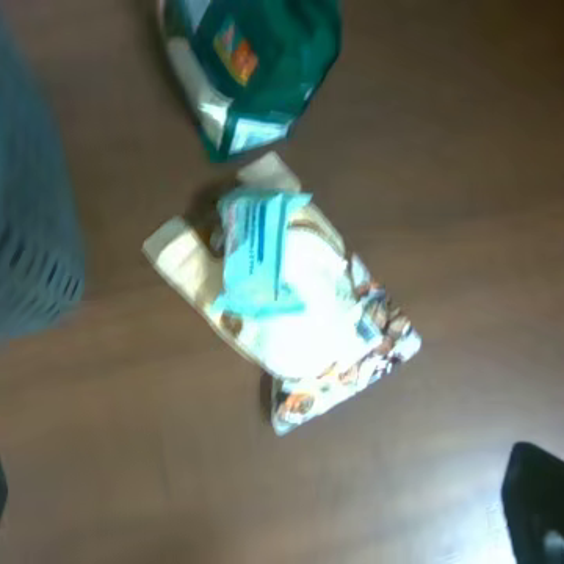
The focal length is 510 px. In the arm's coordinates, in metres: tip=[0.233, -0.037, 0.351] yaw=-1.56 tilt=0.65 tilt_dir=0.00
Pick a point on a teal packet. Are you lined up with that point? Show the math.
Teal packet: at (257, 296)
Where the gripper would land if lowered straight down: (251, 408)
Offset right in the picture ≈ 0.004 m
Offset up in the picture ≈ 0.090 m
Picture right, in the arm's axes = (cos(yaw), sin(yaw)) = (cos(-1.56), sin(-1.56)) = (0.011, -1.000)
Picture up, in the arm's axes = (-sin(yaw), cos(yaw)) = (1.000, 0.011)
Move = offset right * picture right + offset up * picture up = 0.004 * (0.011, -1.000) + 0.090 * (1.000, 0.011) = (0.090, -0.003) m
New position = tip + move = (0.233, -0.037) + (0.090, -0.003) = (0.323, -0.040) m
Distance to move = sqrt(0.090^2 + (-0.003)^2) = 0.090 m
Lined up (within 0.02 m)? 0.090 >= 0.02, so no
